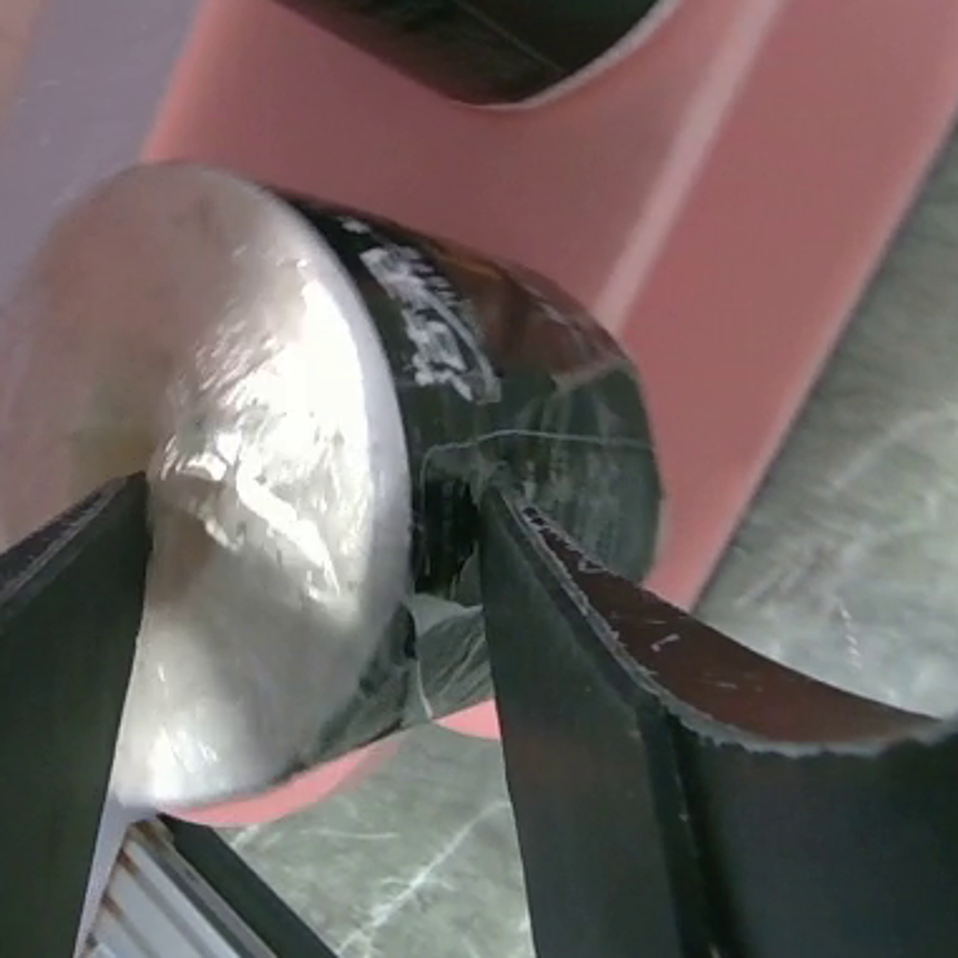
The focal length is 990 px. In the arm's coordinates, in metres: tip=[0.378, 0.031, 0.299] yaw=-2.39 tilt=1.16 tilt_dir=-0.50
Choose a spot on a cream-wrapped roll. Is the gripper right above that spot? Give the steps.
Cream-wrapped roll: pixel (187, 340)
Spot straight below the gripper: (314, 502)
Error right in the picture ≈ -0.014 m
Error up in the picture ≈ 0.024 m
Picture right, in the arm's axes = (cos(yaw), sin(yaw)) = (cos(-2.39), sin(-2.39)) = (-0.731, -0.683)
Picture up, in the arm's axes = (-sin(yaw), cos(yaw)) = (0.683, -0.731)
Move = error right × picture right + error up × picture up = -0.014 × (-0.731, -0.683) + 0.024 × (0.683, -0.731) = (0.027, -0.008) m
New position = tip + move = (0.378, 0.031) + (0.027, -0.008) = (0.405, 0.023) m
Distance to move = √(0.027² + (-0.008)²) = 0.028 m
Lined up (within 0.02 m)? 0.028 ≥ 0.02, so no
